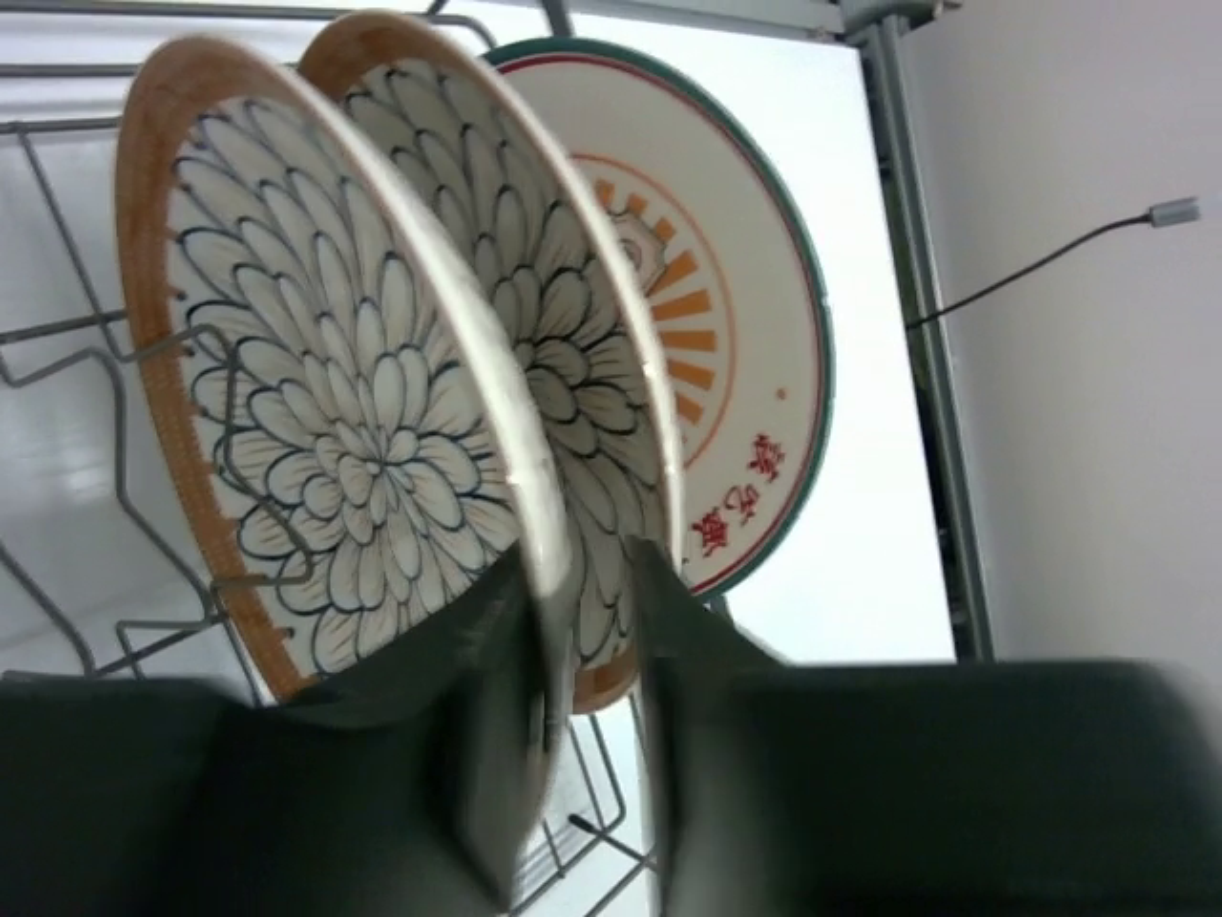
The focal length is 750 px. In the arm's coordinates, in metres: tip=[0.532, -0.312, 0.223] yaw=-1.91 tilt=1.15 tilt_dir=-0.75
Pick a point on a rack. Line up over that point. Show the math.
Rack: pixel (587, 820)
Going straight down, the gripper lands at: (418, 551)
Offset right in the picture ~ 0.172 m
Offset up in the picture ~ -0.145 m
Picture right, in the arm's axes = (cos(yaw), sin(yaw)) = (cos(-1.91), sin(-1.91)) = (-0.333, -0.943)
Picture up, in the arm's axes = (-sin(yaw), cos(yaw)) = (0.943, -0.333)
Move = offset right * picture right + offset up * picture up = 0.172 * (-0.333, -0.943) + (-0.145) * (0.943, -0.333) = (-0.194, -0.114) m
Target = tip + move = (0.532, -0.312) + (-0.194, -0.114) = (0.338, -0.426) m
Length of the move = sqrt((-0.194)**2 + (-0.114)**2) = 0.225 m
Already lined up (within 0.02 m)? 0.225 >= 0.02, so no
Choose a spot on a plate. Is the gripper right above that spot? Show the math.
Plate: pixel (715, 239)
Going straight down, the gripper lands at: (418, 551)
Offset right in the picture ~ 0.076 m
Offset up in the picture ~ 0.096 m
Picture right, in the arm's axes = (cos(yaw), sin(yaw)) = (cos(-1.91), sin(-1.91)) = (-0.333, -0.943)
Picture up, in the arm's axes = (-sin(yaw), cos(yaw)) = (0.943, -0.333)
Move = offset right * picture right + offset up * picture up = 0.076 * (-0.333, -0.943) + 0.096 * (0.943, -0.333) = (0.065, -0.104) m
Target = tip + move = (0.532, -0.312) + (0.065, -0.104) = (0.597, -0.416) m
Length of the move = sqrt(0.065**2 + (-0.104)**2) = 0.123 m
Lined up (within 0.02 m)? 0.123 >= 0.02, so no
